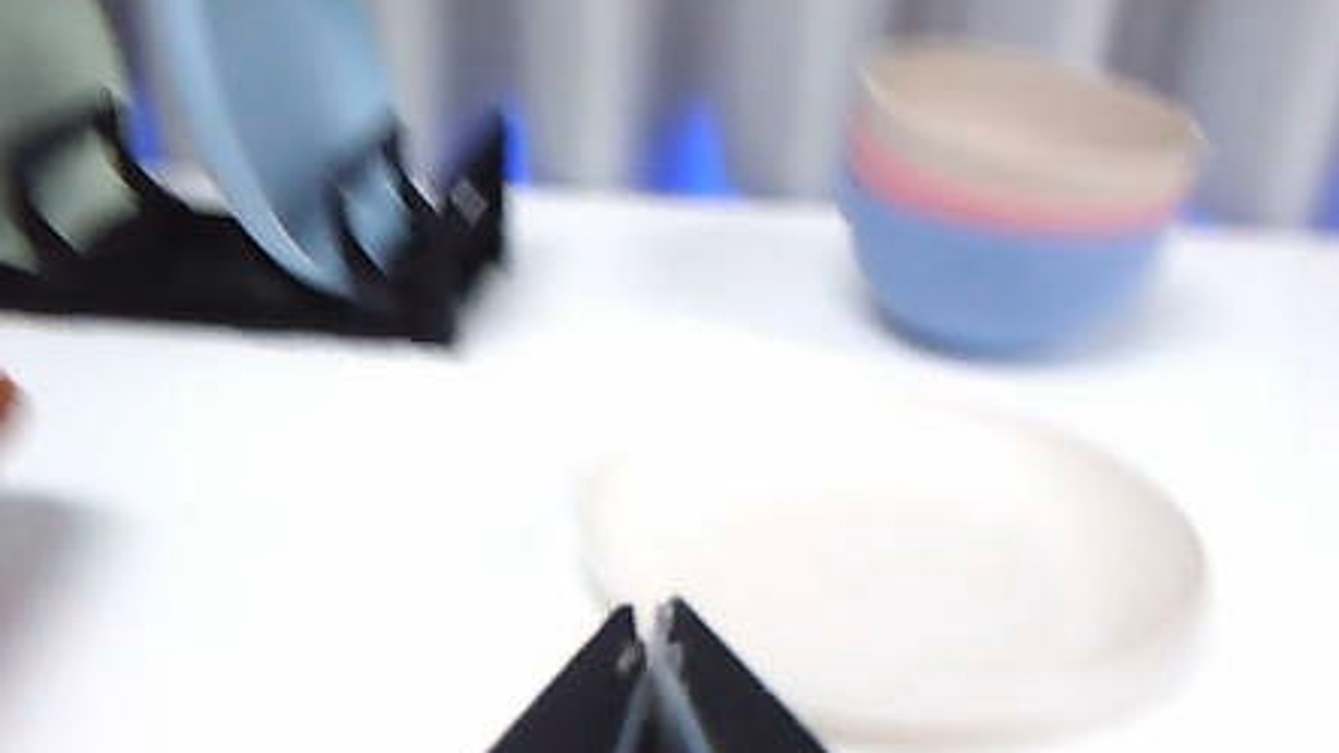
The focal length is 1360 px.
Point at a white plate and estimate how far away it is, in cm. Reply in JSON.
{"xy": [935, 576], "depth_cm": 45.6}
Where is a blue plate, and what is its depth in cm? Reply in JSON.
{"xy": [276, 65], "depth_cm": 63.1}
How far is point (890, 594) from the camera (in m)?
0.447
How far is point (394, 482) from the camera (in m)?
0.504
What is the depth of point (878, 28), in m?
0.768
